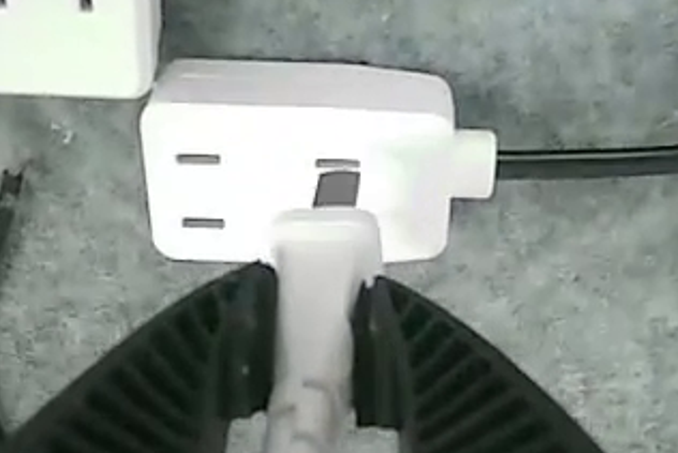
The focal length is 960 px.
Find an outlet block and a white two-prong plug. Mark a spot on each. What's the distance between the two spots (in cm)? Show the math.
Outlet block: at (222, 153), depth ≈ 15.2 cm
White two-prong plug: at (322, 245), depth ≈ 13.3 cm
Gap in the image plane ≈ 2.1 cm
Depth gap = 15.2 − 13.3 = 1.9 cm
Total distance = √(gap in the image plane² + depth gap²) = √(2.1² + 1.9²) = 2.8 cm
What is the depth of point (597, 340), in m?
0.188
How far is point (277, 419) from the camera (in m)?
0.117
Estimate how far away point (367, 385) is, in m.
0.119
